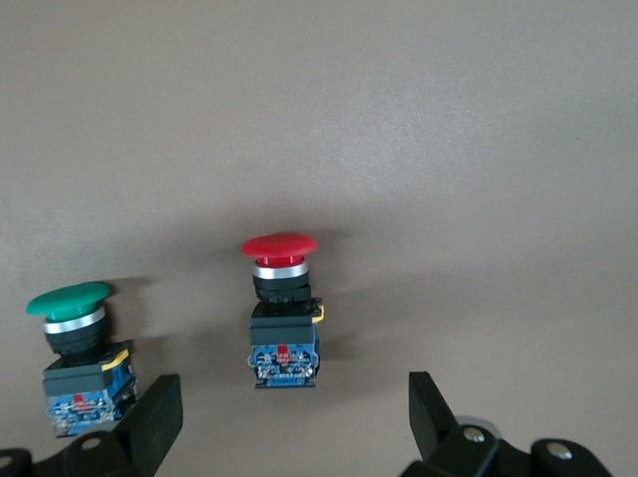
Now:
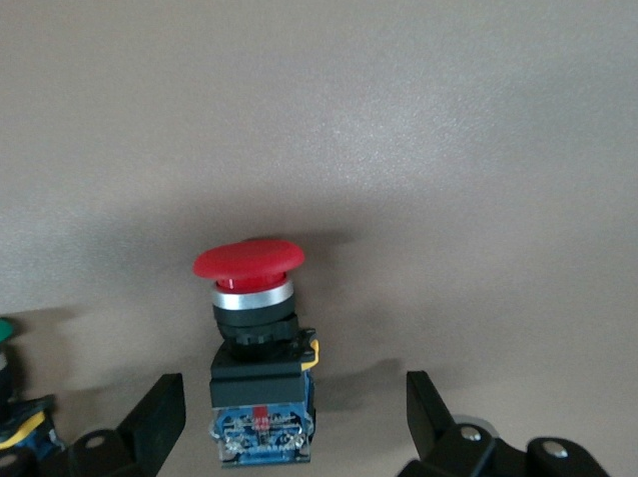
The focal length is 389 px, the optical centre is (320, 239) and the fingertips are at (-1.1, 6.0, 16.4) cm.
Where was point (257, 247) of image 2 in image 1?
[284, 238]
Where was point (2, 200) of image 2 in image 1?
[105, 199]
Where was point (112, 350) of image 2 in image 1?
[176, 309]
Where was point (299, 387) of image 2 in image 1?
[310, 334]
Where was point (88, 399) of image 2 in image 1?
[157, 344]
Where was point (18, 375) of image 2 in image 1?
[110, 324]
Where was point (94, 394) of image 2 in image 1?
[161, 341]
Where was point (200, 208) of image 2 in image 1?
[244, 210]
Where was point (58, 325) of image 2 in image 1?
[138, 289]
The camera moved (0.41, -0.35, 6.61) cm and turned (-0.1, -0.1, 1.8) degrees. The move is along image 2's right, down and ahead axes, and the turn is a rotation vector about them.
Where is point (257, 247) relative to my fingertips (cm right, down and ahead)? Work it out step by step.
In image 1: (284, 238)
Lens distortion: small
Without the rotation = (284, 238) rotated by (0.1, 0.1, -1.8) degrees = (285, 238)
Parallax in x = 285 - 257 = 28 px
Pixels from centre = 285 - 320 = -35 px
Depth = (focal length × move right - pixels from centre × move ahead) / parallax = (389 × 0.41 - (-35) × 6.61) / 28 = (159.49 - (-231.35)) / 28 = 390.84 / 28 = 14.0 cm
Right of the camera = (x - centre x) × depth / focal length = (257 - 320) × 14.0 / 389 = -2.3 cm
Down from the camera = (y - centre y) × depth / focal length = (247 - 239) × 14.0 / 389 = 0.3 cm
From the fingertips = (right, down, depth) - fingertips = (-2.3, 0.3, 14.0) - (-1.1, 6.0, 16.4) = (-1.2, -5.7, -2.4) cm
Is that point where the fingertips would close? no
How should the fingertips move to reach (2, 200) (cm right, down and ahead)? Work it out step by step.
In image 1: (105, 199)
Lens distortion: small
Without the rotation = (105, 199) rotated by (0.1, 0.1, -1.8) degrees = (105, 205)
Parallax in x = 105 - 2 = 103 px
Pixels from centre = 105 - 320 = -215 px
Depth = (focal length × move right - pixels from centre × move ahead) / parallax = (389 × 0.41 - (-215) × 6.61) / 103 = (159.49 - (-1421.15)) / 103 = 1580.64 / 103 = 15.3 cm
Right of the camera ≈ -12.7 cm
Down from the camera ≈ -1.6 cm
From the fingertips = (right, down, depth) - fingertips = (-12.7, -1.6, 15.3) - (-1.1, 6.0, 16.4) = (-11.6, -7.6, -1.1) cm
Is that point where the fingertips would close? no
